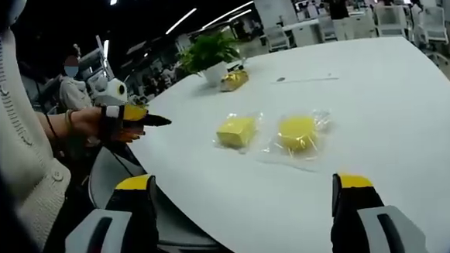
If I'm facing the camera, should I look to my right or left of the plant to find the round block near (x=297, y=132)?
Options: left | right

left

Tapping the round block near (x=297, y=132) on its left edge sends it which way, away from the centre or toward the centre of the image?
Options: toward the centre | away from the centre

away from the centre

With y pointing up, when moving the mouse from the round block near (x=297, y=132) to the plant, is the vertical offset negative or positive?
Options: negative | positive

positive

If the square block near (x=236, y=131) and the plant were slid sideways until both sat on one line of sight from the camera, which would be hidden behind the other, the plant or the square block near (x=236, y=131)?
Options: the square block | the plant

the plant

